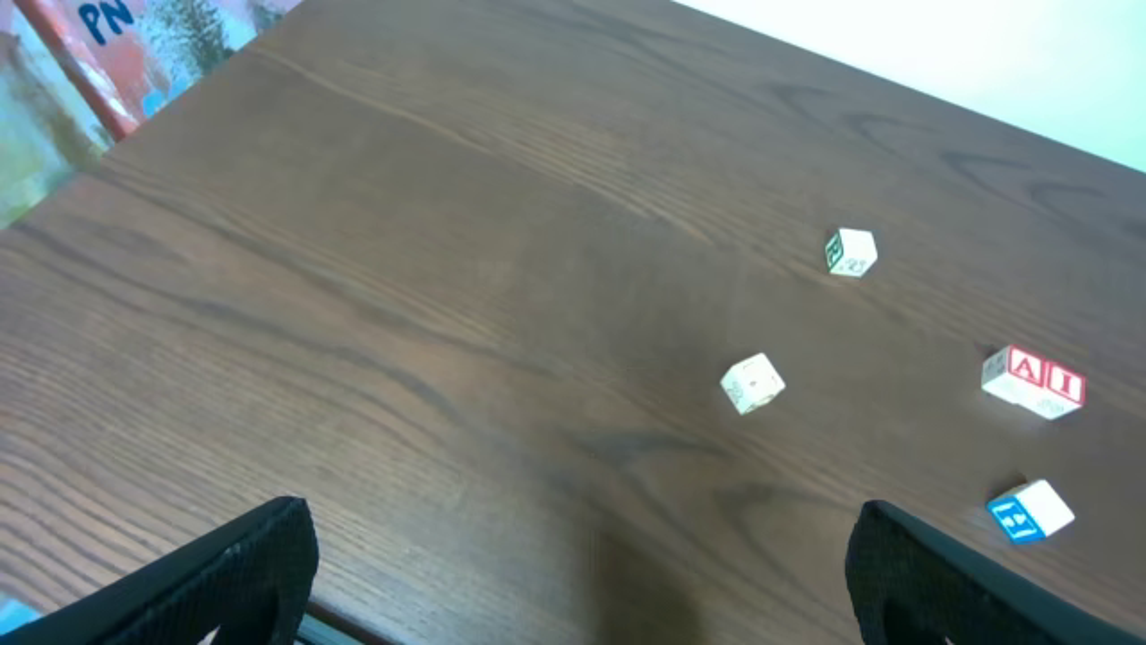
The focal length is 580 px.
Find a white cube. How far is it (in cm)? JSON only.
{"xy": [754, 384], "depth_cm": 42.6}
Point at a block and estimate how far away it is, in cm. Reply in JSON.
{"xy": [1028, 509], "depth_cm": 39.6}
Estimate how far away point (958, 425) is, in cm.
45.8
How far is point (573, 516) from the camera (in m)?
0.390
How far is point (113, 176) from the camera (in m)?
0.485
